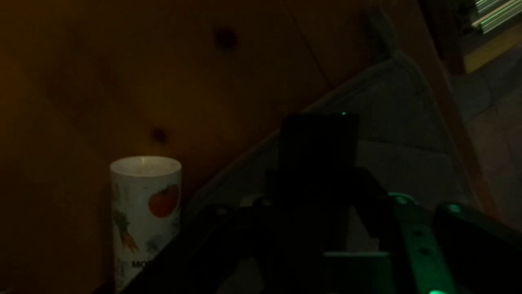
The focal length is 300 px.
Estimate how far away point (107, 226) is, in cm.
20.9
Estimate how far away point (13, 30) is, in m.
0.170
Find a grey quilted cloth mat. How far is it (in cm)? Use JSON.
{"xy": [412, 163], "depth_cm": 22.9}
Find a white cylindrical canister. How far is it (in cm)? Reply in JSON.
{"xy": [141, 212], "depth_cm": 17.0}
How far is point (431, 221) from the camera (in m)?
0.113
